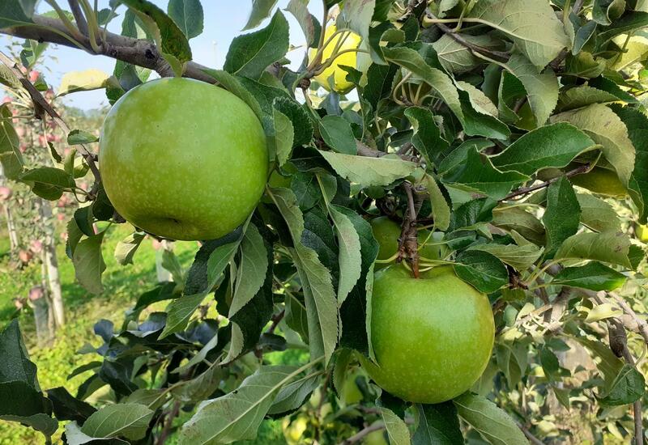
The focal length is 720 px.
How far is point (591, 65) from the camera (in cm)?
44.2
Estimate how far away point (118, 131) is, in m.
0.363
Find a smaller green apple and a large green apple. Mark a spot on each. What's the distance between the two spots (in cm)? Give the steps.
Smaller green apple: at (391, 241), depth ≈ 46.2 cm
Large green apple: at (183, 159), depth ≈ 35.2 cm
Difference in the image plane ≈ 12.0 cm
Depth difference = 46.2 − 35.2 = 11.0 cm
Total distance = √(difference in the image plane² + depth difference²) = √(12.0² + 11.0²) = 16.3 cm
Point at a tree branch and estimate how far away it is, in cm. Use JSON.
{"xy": [546, 183], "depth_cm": 47.6}
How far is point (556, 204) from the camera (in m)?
0.435
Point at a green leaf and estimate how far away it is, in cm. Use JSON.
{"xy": [310, 279], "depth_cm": 37.5}
